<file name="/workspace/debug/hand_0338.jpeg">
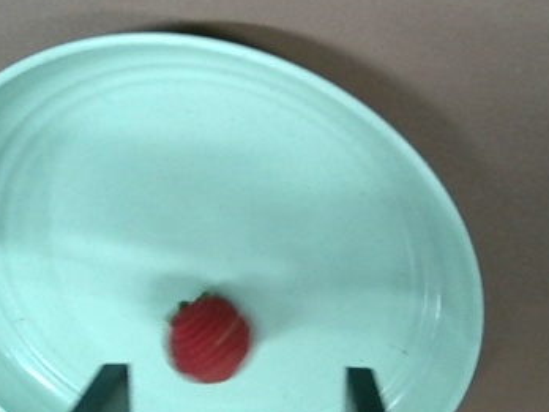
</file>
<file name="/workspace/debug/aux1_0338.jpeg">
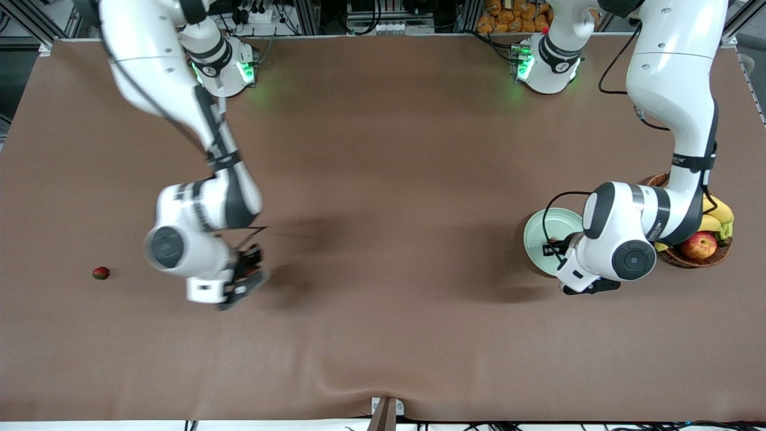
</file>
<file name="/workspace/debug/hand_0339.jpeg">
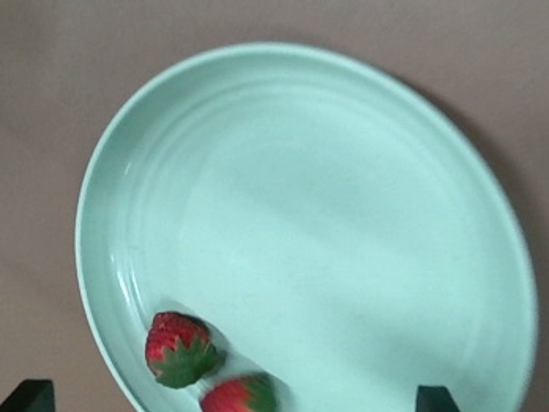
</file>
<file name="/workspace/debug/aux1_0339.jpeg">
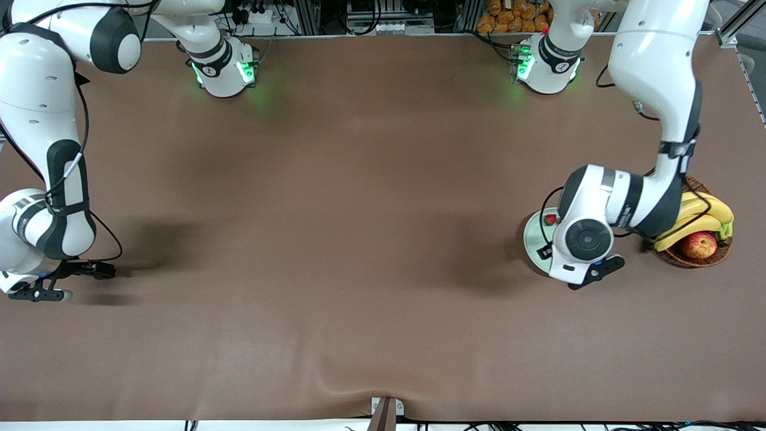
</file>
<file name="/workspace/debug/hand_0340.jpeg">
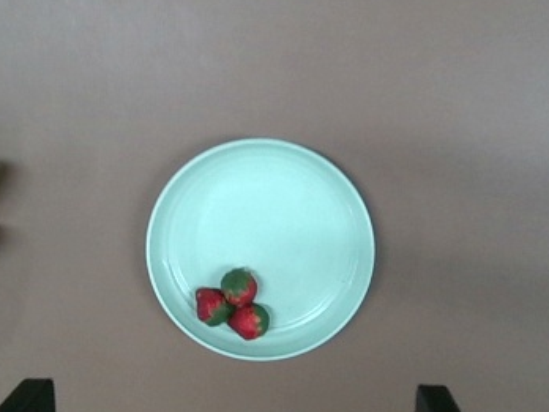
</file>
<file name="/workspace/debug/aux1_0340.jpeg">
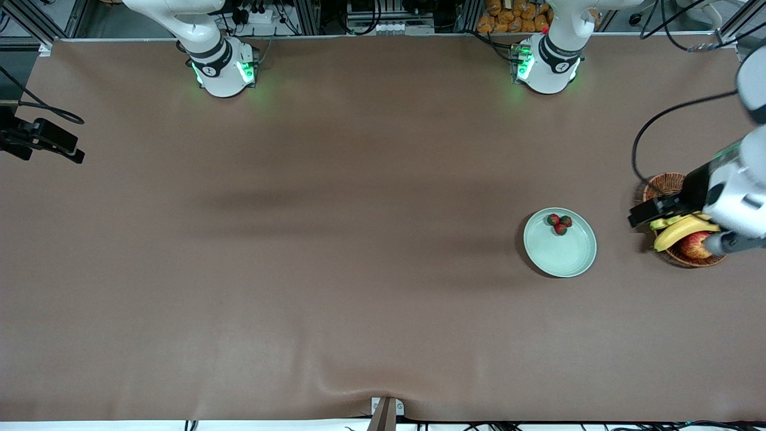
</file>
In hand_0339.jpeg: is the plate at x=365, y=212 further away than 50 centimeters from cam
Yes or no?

no

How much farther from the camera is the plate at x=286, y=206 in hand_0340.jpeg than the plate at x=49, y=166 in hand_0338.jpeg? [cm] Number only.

33.2

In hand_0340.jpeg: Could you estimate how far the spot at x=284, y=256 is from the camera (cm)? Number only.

55.5

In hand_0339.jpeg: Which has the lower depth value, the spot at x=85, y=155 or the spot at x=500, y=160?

spot at x=500, y=160

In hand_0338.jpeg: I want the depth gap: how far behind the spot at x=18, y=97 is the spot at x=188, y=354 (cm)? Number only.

3.4

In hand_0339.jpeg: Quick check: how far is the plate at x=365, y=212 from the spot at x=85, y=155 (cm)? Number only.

14.4

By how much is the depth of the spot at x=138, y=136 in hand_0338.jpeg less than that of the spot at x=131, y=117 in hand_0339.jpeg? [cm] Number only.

5.2

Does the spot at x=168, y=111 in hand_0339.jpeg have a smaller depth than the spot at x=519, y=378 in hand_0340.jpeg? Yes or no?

yes

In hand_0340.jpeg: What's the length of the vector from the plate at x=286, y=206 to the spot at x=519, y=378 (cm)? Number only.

27.8

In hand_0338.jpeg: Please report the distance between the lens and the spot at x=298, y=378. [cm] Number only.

24.4

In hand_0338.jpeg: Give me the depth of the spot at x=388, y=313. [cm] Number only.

22.1

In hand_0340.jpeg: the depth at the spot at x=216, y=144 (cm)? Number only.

54.2

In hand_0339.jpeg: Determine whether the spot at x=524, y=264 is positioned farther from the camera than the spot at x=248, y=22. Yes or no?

no

